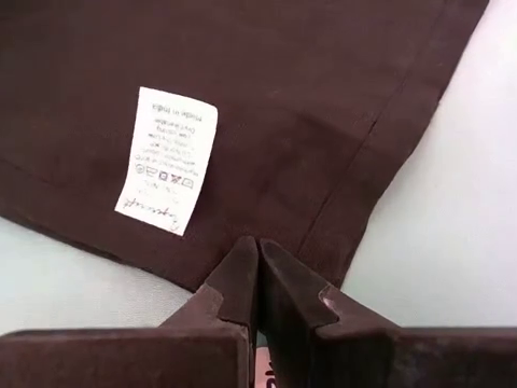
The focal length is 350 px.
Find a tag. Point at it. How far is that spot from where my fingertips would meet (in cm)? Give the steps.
Where the fingertips would meet: pixel (257, 257), depth ≈ 11.0 cm
Tag: pixel (165, 160), depth ≈ 12.7 cm
Ahead = object depth − fingertip depth = 12.7 − 11.0 = 1.7 cm
Right of the fingertips ≈ -3.2 cm
Down from the fingertips ≈ -3.2 cm
Total distance = √(ahead² + right² + down²) = √(1.7² + (-3.2)² + (-3.2)²) = 4.8 cm
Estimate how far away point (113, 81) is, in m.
0.14
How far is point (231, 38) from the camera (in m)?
0.15
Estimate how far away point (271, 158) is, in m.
0.13
